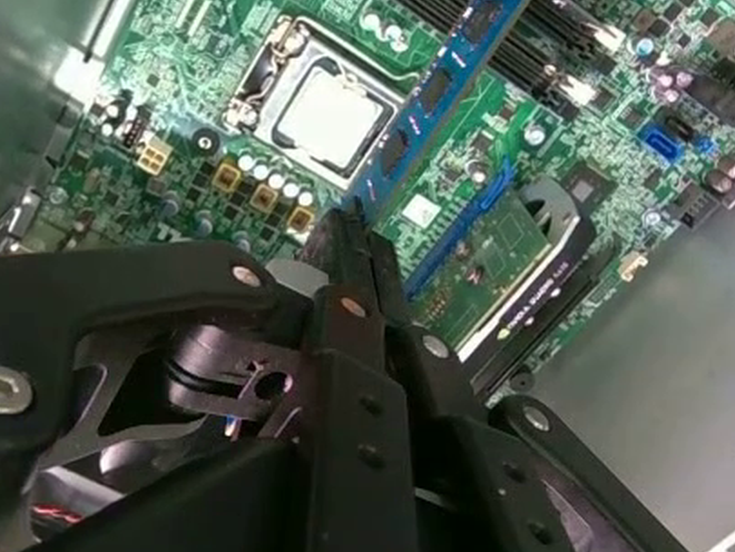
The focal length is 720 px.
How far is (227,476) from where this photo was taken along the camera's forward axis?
8.0cm

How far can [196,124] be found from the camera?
0.29 metres

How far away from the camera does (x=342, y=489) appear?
3.04 inches

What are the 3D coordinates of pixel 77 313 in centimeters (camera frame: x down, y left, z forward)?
(0.5, 3.6, 8.5)

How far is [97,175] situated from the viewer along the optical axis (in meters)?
0.30

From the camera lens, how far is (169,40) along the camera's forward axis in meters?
0.28

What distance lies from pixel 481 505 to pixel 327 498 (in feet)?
0.08

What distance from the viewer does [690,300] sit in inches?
11.93

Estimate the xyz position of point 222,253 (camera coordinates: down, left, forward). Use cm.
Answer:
(-0.4, 2.4, 11.5)

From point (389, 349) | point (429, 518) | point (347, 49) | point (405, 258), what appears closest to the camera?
point (429, 518)

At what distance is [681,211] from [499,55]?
10.6cm

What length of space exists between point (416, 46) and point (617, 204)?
112mm

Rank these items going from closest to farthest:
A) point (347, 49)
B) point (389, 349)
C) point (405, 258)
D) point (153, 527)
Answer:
point (153, 527)
point (389, 349)
point (347, 49)
point (405, 258)

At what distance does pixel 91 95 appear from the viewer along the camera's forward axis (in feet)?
0.94

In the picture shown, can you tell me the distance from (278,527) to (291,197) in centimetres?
24.3

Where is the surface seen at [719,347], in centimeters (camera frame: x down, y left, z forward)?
(2.7, -13.0, 27.9)

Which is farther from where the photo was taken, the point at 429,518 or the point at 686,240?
the point at 686,240

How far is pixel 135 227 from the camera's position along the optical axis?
313mm

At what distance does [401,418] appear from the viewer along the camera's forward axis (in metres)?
0.10

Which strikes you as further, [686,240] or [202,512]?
[686,240]

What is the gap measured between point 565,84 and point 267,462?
23.5 centimetres

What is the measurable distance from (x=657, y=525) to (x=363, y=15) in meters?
0.22

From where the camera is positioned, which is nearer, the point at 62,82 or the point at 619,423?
the point at 62,82
